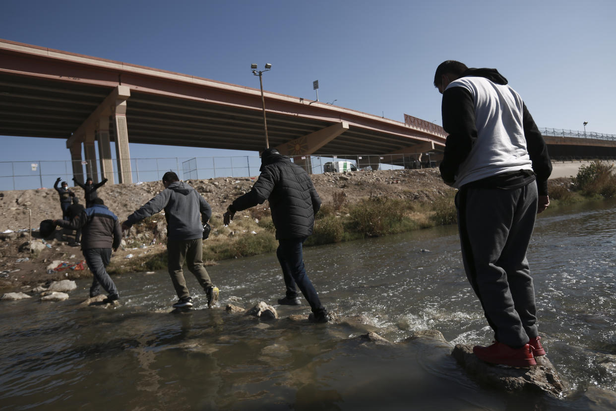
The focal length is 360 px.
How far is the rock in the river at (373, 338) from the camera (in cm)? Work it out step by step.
Opposite edges: (358, 336), (392, 343)
Physical size ≈ 30.3 cm
Apparent size = sqrt((392 - 358)^2 + (343 - 336)^2) = 35 px
Depth = focal length * physical size / apparent size = 360 * 30.3 / 35 = 311.7 cm
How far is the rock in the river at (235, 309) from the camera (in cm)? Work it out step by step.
Opposite edges: (226, 305), (244, 311)
Physical size ≈ 26.4 cm
Apparent size = sqrt((244 - 226)^2 + (311 - 305)^2) = 19 px
Depth = focal length * physical size / apparent size = 360 * 26.4 / 19 = 500.2 cm
